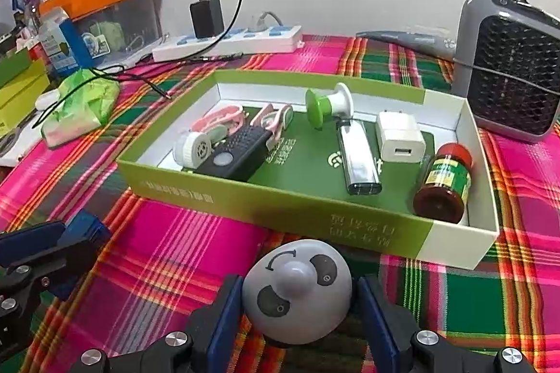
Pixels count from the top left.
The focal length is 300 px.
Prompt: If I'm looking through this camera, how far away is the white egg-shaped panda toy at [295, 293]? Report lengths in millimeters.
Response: Estimated at 104 mm.

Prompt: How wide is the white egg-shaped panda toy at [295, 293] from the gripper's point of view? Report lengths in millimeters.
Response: I'd put it at 44 mm.

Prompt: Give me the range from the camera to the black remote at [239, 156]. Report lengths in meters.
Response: Looks like 0.185 m.

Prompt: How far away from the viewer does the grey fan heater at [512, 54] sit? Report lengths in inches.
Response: 6.8 in from the camera.

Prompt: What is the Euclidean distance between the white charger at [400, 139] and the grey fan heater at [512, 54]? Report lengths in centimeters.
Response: About 13.5 cm, straight-line.

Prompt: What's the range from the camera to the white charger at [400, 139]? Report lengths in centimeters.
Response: 19.5 cm, roughly.

